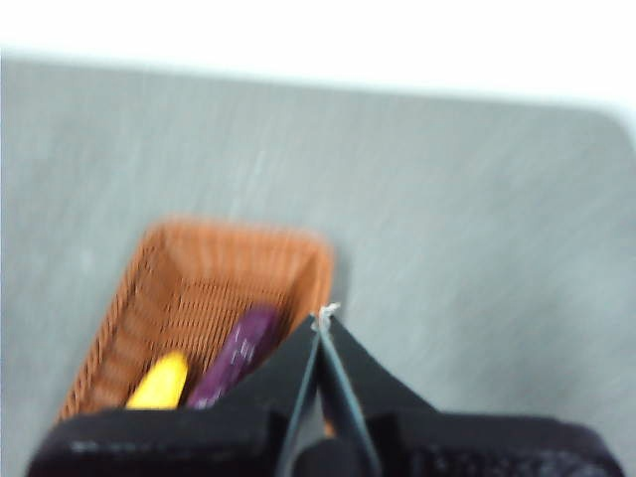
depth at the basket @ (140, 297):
42.5 centimeters.
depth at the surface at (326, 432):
12.0 centimeters.
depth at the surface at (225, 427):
5.5 centimeters.
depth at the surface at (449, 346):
46.2 centimeters.
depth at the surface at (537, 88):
67.5 centimeters.
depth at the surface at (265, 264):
48.1 centimeters.
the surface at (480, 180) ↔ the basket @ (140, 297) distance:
43.8 centimeters.
